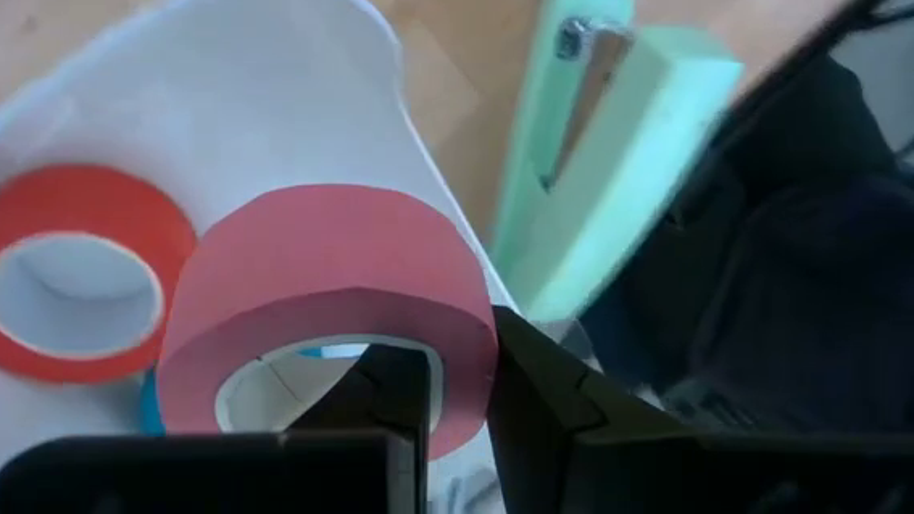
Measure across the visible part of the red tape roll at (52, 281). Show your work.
Real size ~ 6.0 cm
Opposite edges: (23, 374), (95, 167)
Size in the image = sqrt((95 - 23)**2 + (374 - 167)**2) = 219 px
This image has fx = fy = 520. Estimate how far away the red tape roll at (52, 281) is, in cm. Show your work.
Distance from the camera = focal length * real size / size in the image = 520 * 6.0 / 219 = 14.2 cm
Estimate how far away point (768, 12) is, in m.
0.21
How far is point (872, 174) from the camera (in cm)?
59.7
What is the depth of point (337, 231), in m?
0.08
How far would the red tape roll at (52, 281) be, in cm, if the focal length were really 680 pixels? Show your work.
Distance from the camera = focal length * real size / size in the image = 680 * 6.0 / 219 = 18.6 cm
